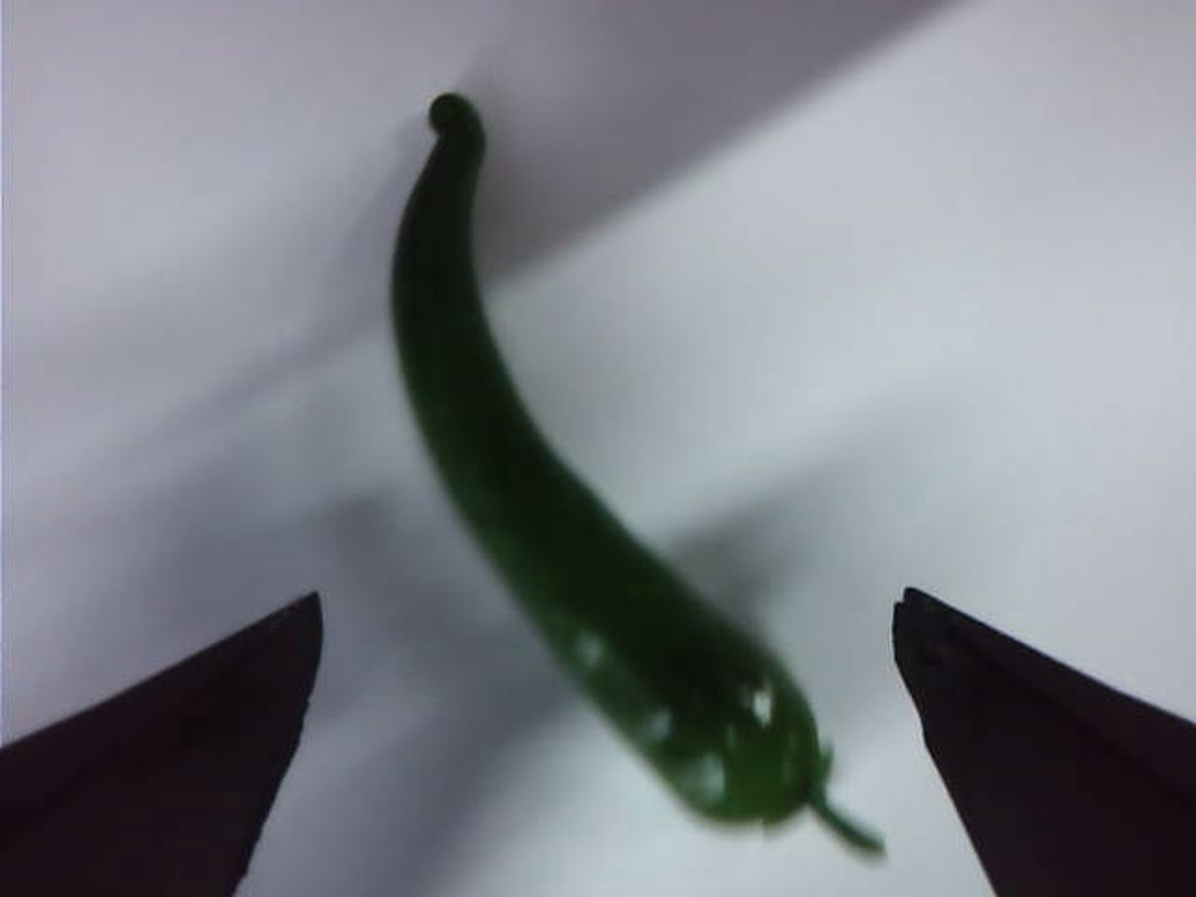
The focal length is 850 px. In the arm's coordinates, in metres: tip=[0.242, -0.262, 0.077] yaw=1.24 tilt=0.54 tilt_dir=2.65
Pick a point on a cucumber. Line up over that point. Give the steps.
Cucumber: at (582, 542)
Where the gripper would land: (598, 617)
Error right in the image: about -0.003 m
Error up in the image: about 0.014 m
Image right, in the arm's axes = (cos(yaw), sin(yaw)) = (cos(1.24), sin(1.24)) = (0.325, 0.946)
Image up, in the arm's axes = (-sin(yaw), cos(yaw)) = (-0.946, 0.325)
Move = error right * image right + error up * image up = -0.003 * (0.325, 0.946) + 0.014 * (-0.946, 0.325) = (-0.014, 0.002) m
Target = tip + move = (0.242, -0.262) + (-0.014, 0.002) = (0.228, -0.260) m
Distance to move = sqrt((-0.014)^2 + 0.002^2) = 0.014 m
Lined up already (within 0.02 m)? 0.014 < 0.02, so yes
